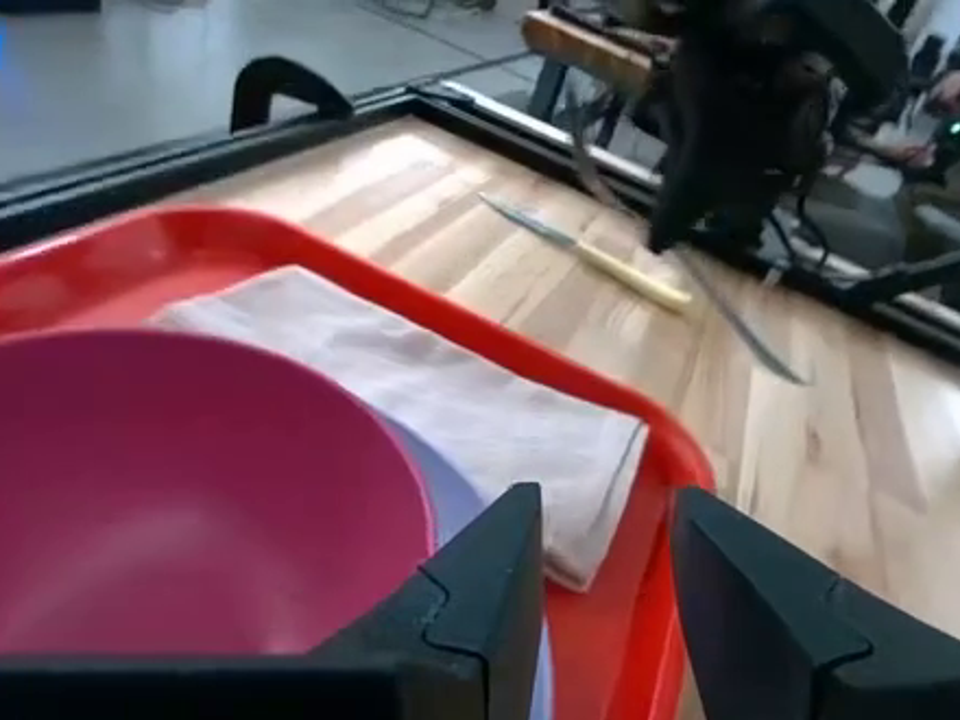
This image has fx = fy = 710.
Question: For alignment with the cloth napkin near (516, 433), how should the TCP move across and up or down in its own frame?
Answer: Move 30 millimeters to the left and 88 millimeters down.

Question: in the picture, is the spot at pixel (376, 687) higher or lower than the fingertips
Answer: The spot at pixel (376, 687) is lower in the picture.

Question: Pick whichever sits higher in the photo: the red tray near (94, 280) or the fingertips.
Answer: In the photo, the red tray near (94, 280) appears higher than the fingertips.

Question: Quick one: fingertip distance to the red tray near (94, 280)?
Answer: I estimate 362 millimeters.

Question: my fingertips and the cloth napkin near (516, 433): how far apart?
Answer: Roughly 263 millimeters.

